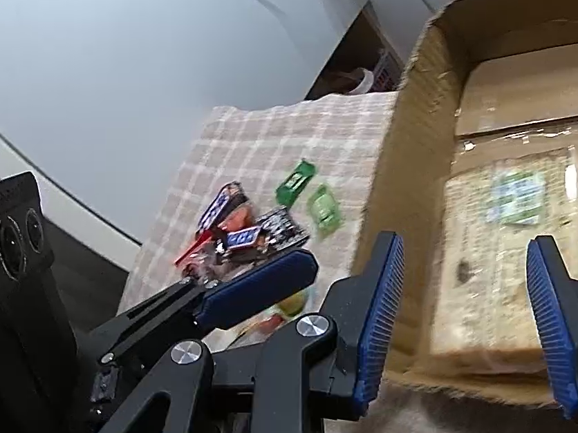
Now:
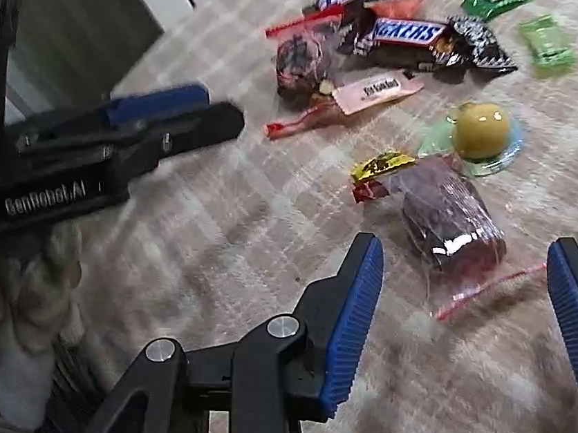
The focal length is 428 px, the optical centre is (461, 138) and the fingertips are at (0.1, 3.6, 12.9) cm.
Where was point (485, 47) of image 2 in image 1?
[283, 233]
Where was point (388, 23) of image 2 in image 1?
[232, 234]
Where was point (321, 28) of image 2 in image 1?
[203, 250]
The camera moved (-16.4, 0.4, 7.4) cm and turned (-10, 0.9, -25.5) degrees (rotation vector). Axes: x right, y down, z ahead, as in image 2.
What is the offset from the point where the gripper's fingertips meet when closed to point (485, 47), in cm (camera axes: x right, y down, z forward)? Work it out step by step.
In image 1: (283, 233)
Lens distortion: too large to triangulate
Depth ≈ 23.3 cm
Right of the camera = (x − centre x) × depth ÷ focal length = (485 − 461) × 23.3 ÷ 428 = 1.3 cm
Down from the camera = (y − centre y) × depth ÷ focal length = (47 − 138) × 23.3 ÷ 428 = -5.0 cm
Offset = (right, down, depth) − fingertips = (1.3, -5.0, 23.3) − (0.1, 3.6, 12.9) = (1.2, -8.6, 10.4) cm
Between the fingers? no
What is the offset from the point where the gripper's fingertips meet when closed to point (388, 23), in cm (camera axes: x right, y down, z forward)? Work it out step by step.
In image 1: (232, 234)
Lens distortion: too large to triangulate
Depth ≈ 24.8 cm
Right of the camera ≈ -4.4 cm
Down from the camera ≈ -6.9 cm
Offset = (right, down, depth) − fingertips = (-4.4, -6.9, 24.8) − (0.1, 3.6, 12.9) = (-4.5, -10.5, 11.9) cm
Between the fingers? no
